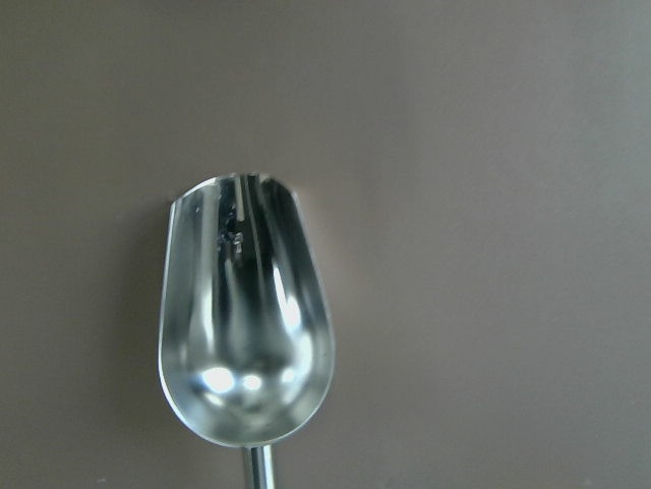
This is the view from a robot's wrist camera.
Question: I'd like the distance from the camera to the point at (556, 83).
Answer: 24.9 centimetres

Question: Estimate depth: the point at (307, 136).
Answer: 25.7 centimetres

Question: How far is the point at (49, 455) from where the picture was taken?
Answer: 30.1 centimetres

